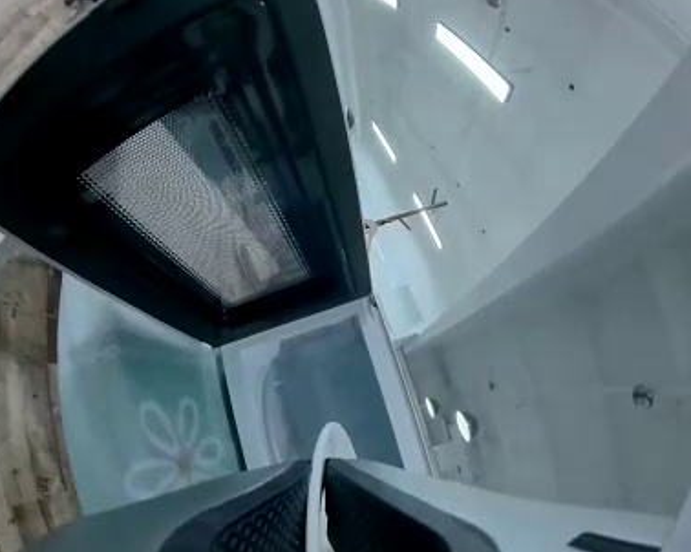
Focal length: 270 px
The depth of the spot at (150, 359) is 24.0 centimetres.
The depth of the spot at (139, 101) is 12.1 centimetres.
The depth of the spot at (169, 161) is 15.7 centimetres.
The depth of the spot at (141, 159) is 14.7 centimetres.
The depth of the spot at (284, 311) is 35.5 centimetres.
